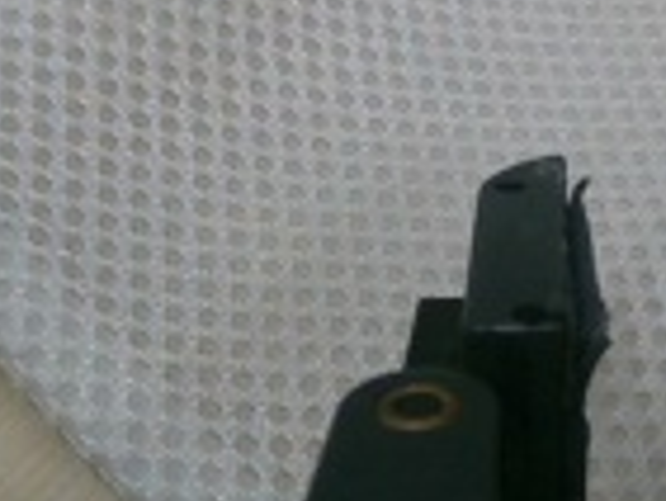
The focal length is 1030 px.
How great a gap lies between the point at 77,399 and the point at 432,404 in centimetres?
5.9

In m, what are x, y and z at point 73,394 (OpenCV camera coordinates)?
(-0.027, 0.015, 0.121)

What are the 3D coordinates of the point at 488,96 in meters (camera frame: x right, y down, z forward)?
(0.022, -0.021, 0.140)

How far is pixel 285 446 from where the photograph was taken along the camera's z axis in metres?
0.110

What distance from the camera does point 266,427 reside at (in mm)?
111

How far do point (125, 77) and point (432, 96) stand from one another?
0.043 m

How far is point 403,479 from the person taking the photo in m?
0.064

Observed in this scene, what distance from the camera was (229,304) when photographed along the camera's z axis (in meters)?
0.120

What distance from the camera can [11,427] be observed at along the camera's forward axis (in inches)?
5.45

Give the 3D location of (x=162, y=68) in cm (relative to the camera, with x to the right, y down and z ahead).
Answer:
(-2.3, -2.6, 15.1)

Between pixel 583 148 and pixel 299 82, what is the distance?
41 millimetres

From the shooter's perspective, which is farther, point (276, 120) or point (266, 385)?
point (276, 120)

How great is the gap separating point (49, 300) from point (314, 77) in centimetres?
4.7

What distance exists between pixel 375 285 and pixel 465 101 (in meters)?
0.033

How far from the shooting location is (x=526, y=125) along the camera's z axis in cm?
13.7

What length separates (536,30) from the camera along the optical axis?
0.514 ft

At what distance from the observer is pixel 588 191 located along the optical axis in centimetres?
13.0

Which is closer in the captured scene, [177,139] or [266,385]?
[266,385]

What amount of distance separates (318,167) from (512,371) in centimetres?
6.1

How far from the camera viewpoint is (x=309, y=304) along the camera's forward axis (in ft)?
0.395
